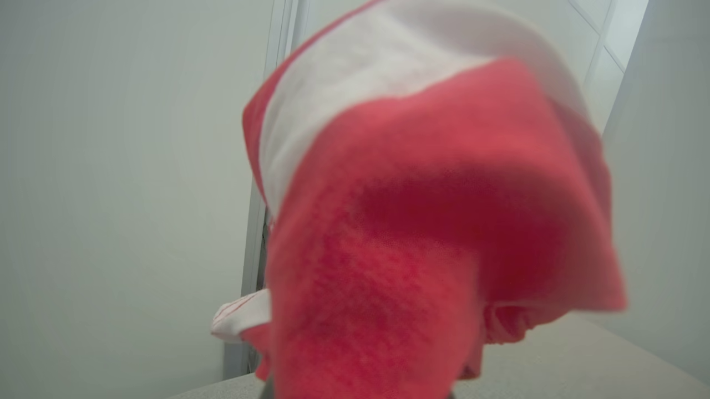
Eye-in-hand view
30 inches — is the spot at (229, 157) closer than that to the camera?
Yes
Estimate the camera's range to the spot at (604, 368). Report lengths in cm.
44.6 centimeters
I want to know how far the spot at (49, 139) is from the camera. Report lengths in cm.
33.3 centimeters
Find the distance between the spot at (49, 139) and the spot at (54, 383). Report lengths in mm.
420 millimeters
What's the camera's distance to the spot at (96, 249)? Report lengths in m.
0.401 meters
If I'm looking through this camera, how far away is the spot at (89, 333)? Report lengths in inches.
17.0 inches
